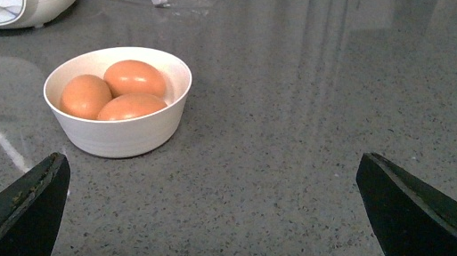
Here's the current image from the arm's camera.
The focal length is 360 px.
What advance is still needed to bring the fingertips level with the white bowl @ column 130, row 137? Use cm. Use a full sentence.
To be level with the white bowl @ column 130, row 137, the gripper must still advance 12.6 cm.
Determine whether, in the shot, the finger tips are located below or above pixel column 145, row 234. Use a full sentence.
In the shot, the finger tips are above pixel column 145, row 234.
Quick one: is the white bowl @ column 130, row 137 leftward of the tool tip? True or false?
True
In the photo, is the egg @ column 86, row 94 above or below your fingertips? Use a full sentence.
In the photo, the egg @ column 86, row 94 is above the fingertips.
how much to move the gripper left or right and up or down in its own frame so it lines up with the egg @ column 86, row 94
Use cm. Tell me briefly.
You'd move 8.1 cm to the left and 7.9 cm down.
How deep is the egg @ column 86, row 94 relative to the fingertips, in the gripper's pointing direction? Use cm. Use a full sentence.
To be level with the egg @ column 86, row 94, the gripper must still advance 16.3 cm.
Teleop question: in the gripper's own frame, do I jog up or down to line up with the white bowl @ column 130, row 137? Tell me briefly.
It's down in the gripper's frame.
